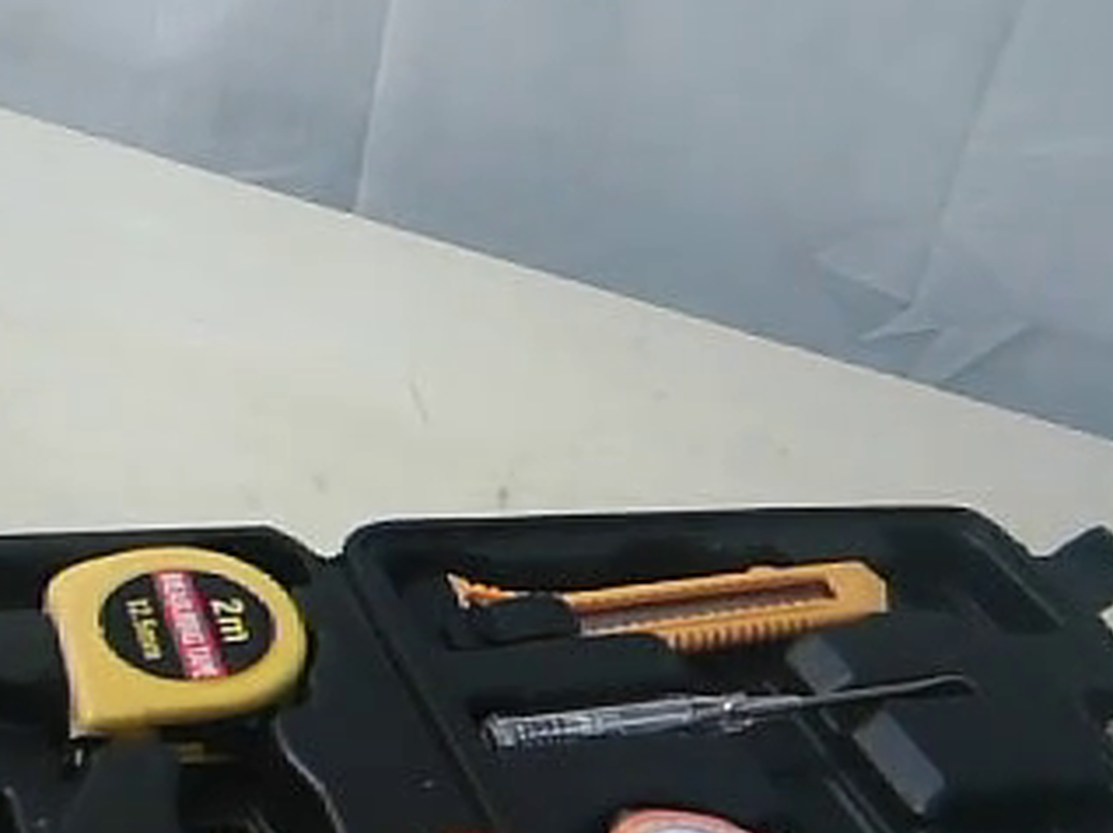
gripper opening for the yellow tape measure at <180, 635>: 5.4 cm
